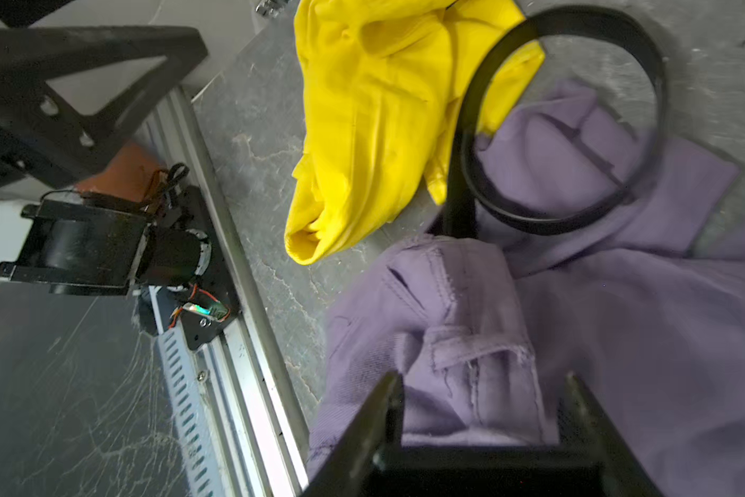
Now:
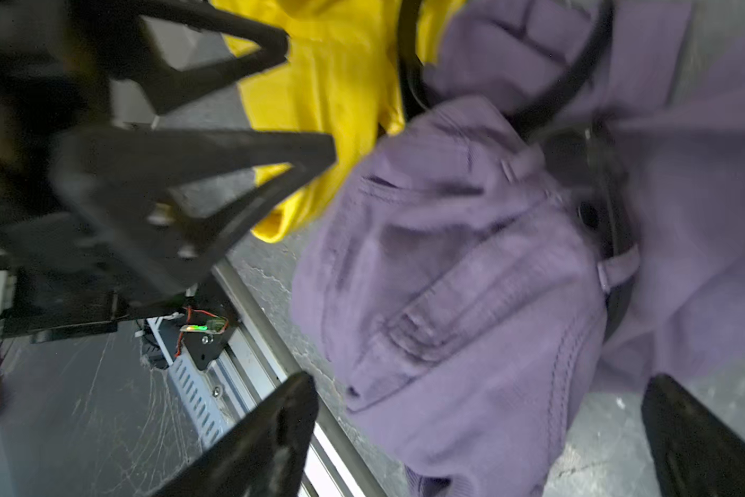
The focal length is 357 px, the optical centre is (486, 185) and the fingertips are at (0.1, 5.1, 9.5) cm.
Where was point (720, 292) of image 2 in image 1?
[709, 446]
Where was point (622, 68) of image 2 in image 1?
[661, 198]
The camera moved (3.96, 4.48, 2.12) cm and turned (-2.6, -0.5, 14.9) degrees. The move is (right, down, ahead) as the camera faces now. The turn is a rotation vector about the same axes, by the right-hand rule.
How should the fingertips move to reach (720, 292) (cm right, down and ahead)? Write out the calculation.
Same point in image 1: (709, 446)
Lens distortion: small, but non-square pixels can throw off triangulation
Depth by eye ≈ 21.7 cm
Right of the camera ≈ 14.3 cm
Down from the camera ≈ 6.1 cm
Offset = (right, down, depth) − fingertips = (14.3, 6.1, 21.7) − (0.1, 5.1, 9.5) = (14.2, 1.0, 12.2) cm
Would the fingertips close on that exact spot? no
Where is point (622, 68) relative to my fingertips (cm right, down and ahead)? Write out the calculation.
Same point in image 1: (661, 198)
Lens distortion: small, but non-square pixels can throw off triangulation
Depth by eye ≈ 27.3 cm
Right of the camera ≈ 10.5 cm
Down from the camera ≈ -8.4 cm
Offset = (right, down, depth) − fingertips = (10.5, -8.4, 27.3) − (0.1, 5.1, 9.5) = (10.4, -13.5, 17.8) cm
Would the fingertips close on that exact spot? no
